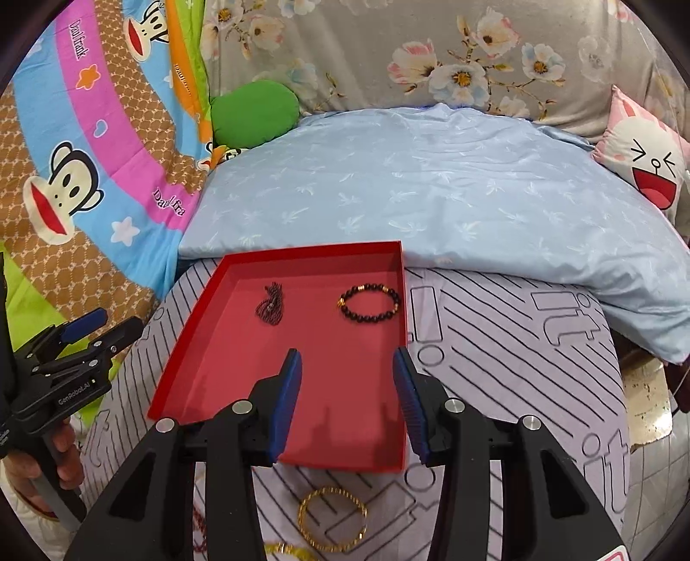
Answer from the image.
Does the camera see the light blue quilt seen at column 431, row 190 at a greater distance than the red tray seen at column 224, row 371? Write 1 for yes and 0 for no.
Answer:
1
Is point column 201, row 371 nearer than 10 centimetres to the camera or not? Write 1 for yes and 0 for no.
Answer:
0
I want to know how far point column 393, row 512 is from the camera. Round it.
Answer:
16 centimetres
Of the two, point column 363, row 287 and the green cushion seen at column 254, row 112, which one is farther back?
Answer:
The green cushion seen at column 254, row 112
